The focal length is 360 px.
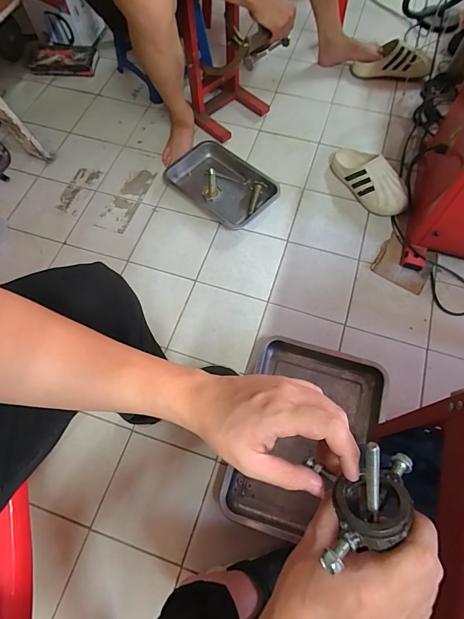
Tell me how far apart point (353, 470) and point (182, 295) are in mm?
731

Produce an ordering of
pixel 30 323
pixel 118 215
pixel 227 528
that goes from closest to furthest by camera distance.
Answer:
pixel 30 323 < pixel 227 528 < pixel 118 215

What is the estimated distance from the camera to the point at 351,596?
8.65 inches

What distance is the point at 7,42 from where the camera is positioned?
1.205 metres

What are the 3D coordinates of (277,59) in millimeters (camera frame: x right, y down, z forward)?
(158, -858, 1229)

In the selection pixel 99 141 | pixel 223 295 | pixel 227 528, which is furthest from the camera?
pixel 99 141

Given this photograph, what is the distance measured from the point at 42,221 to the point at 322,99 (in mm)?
947

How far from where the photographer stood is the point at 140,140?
1.134m

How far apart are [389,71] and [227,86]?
52.1 centimetres

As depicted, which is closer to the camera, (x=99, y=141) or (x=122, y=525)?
(x=122, y=525)

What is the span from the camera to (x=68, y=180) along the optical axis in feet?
3.504

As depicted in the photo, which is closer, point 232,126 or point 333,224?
point 333,224

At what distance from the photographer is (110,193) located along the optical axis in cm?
105.4

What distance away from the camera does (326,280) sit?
0.915 meters

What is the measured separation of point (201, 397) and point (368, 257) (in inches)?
30.75

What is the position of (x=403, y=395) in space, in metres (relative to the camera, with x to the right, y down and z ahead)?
(0.382, 0.191, 0.797)

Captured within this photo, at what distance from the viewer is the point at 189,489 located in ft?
2.440

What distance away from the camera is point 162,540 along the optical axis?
27.88 inches

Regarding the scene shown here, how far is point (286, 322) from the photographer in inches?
34.88

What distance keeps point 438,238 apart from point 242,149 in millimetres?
619

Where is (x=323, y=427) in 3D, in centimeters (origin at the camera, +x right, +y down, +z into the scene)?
(6.1, 7.8, 23.7)

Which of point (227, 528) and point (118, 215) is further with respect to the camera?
point (118, 215)

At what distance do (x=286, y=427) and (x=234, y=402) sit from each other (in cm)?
4.5
